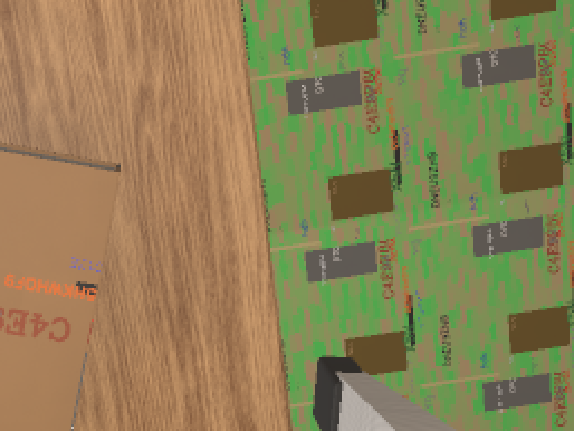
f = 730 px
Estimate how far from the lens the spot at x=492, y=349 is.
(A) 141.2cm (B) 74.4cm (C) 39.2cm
A

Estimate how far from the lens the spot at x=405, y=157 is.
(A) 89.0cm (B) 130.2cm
B

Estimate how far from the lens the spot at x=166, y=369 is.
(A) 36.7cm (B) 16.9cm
A

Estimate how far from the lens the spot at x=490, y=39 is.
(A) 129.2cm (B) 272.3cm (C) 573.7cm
A

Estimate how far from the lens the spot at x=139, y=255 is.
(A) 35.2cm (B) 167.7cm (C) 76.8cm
A

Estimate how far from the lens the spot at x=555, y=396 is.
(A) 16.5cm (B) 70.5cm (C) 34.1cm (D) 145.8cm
D

